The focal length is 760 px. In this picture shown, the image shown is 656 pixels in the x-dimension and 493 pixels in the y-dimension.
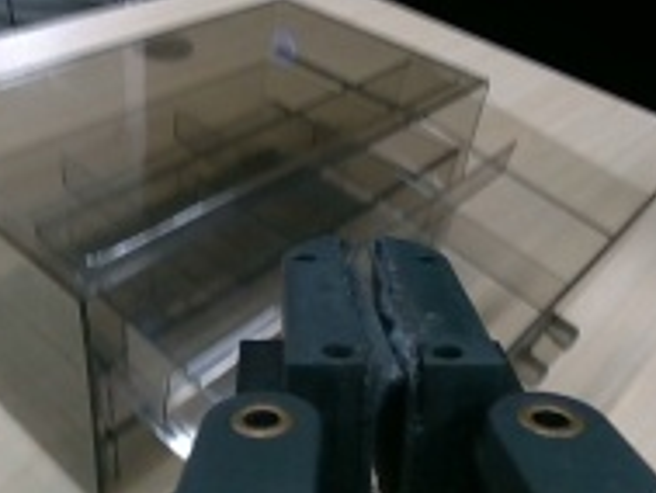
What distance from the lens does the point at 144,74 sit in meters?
0.363

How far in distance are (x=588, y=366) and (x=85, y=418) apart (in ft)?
0.804

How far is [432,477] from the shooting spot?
79 millimetres

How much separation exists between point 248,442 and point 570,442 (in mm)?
29

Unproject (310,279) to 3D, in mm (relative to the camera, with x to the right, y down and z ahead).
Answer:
(-2, 4, 98)

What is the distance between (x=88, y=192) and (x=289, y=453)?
1.059 ft

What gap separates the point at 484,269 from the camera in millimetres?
424

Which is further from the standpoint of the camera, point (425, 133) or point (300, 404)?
point (425, 133)

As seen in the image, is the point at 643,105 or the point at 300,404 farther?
the point at 643,105

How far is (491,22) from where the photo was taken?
119.7 cm

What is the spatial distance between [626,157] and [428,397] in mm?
532

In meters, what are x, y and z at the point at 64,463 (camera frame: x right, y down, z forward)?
(-0.099, 0.082, 0.279)

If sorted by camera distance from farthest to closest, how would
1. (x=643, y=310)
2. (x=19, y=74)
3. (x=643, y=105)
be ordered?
(x=643, y=105)
(x=643, y=310)
(x=19, y=74)

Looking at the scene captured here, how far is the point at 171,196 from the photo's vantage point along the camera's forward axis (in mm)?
410

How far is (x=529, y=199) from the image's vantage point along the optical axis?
363mm

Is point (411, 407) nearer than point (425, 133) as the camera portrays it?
Yes

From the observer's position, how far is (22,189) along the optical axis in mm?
336

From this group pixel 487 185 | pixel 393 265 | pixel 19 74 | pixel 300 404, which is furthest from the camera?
pixel 487 185

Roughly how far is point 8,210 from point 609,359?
0.291 metres

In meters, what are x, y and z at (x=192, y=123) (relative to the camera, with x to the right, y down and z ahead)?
(-0.073, -0.066, 0.403)

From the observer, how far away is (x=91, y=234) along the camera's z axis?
37.7 centimetres

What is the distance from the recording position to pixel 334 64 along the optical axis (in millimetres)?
407

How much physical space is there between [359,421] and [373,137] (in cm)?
24.0
